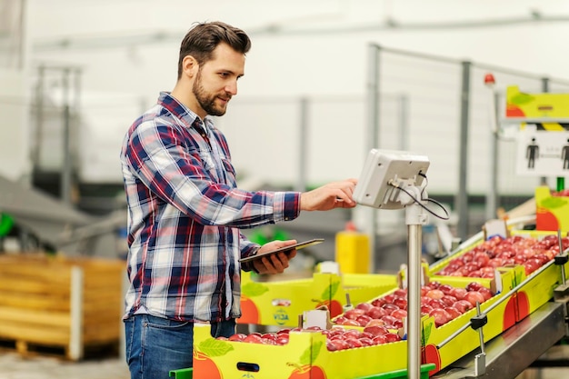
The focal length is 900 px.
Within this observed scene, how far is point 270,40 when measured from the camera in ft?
35.9

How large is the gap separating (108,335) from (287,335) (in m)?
5.29

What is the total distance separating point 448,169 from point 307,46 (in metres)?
3.30

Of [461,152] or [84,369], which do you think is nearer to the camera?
[461,152]

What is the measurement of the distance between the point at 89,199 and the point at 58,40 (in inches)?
138

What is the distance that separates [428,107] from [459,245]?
6.07 meters

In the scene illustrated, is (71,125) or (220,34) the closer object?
(220,34)

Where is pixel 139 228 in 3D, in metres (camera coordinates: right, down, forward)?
(-0.38, 0.10, 2.35)

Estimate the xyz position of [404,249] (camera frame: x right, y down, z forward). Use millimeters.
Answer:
(832, 418, 6262)

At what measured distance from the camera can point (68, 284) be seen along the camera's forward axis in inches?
277

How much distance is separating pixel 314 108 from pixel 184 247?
8.11m

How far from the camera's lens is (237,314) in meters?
2.45

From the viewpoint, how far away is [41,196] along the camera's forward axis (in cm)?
786

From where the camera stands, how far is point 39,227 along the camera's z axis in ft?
25.9

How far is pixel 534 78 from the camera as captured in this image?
5844 millimetres

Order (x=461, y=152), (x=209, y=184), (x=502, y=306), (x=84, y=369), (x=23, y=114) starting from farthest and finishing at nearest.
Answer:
1. (x=23, y=114)
2. (x=84, y=369)
3. (x=461, y=152)
4. (x=502, y=306)
5. (x=209, y=184)

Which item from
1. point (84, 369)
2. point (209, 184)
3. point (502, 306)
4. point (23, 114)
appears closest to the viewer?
point (209, 184)

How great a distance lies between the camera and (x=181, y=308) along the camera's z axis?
229 cm

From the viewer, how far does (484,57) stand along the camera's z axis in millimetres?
9367

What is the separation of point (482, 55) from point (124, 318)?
7.67 meters

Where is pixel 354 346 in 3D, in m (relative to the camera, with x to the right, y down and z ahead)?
(0.18, 0.39, 2.24)

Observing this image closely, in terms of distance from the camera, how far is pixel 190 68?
7.77ft

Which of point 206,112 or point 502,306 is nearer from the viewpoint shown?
point 206,112
